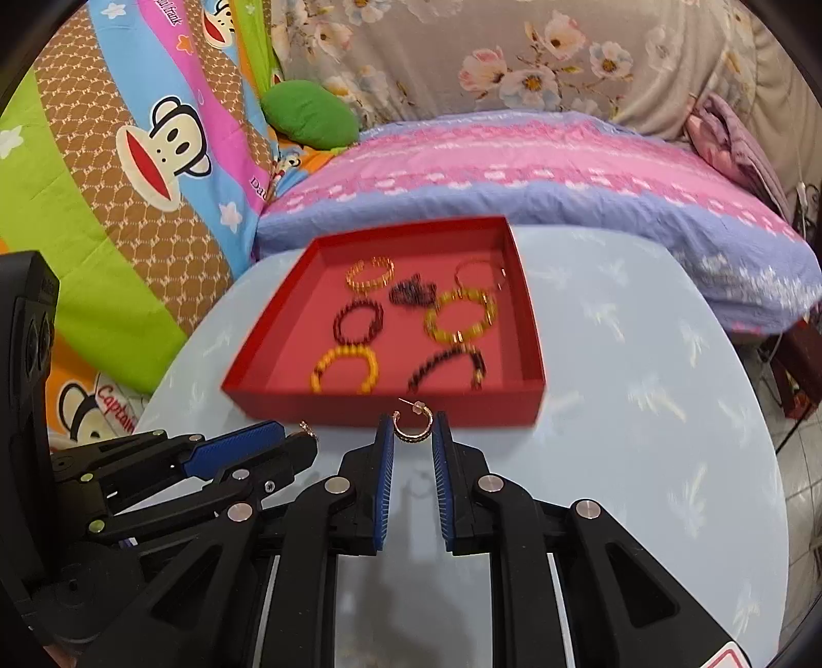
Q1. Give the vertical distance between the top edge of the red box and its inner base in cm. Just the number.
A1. 4.9

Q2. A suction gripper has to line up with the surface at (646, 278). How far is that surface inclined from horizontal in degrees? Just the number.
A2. 0

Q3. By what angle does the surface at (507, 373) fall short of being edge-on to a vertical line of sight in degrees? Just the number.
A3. 88

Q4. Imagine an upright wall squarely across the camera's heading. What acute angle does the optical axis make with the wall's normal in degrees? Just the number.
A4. 43

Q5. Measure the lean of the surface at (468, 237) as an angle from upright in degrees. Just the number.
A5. 3

